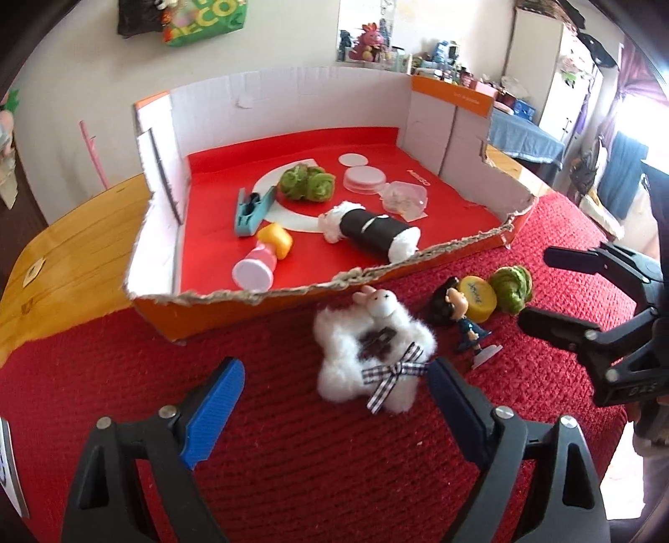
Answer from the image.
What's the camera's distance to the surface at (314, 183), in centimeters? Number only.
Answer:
19.2
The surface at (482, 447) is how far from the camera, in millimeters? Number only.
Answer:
55
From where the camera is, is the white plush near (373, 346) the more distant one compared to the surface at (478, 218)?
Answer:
No
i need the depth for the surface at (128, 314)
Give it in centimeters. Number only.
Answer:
13.9
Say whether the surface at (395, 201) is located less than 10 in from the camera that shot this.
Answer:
Yes
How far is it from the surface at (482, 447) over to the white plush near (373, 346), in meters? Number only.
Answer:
0.076
